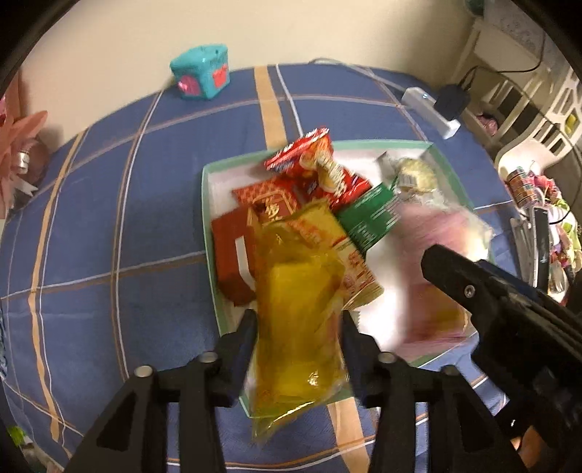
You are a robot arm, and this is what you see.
The point at 457,150 has a depth from the camera of 27.8 cm.
Seen from the camera, the point at 275,160 lies at a depth of 19.8 cm.
Of the two, the point at 405,258 and the point at 287,222, the farther is the point at 405,258.
The range from the camera to the point at 156,138 is 25.0 cm.
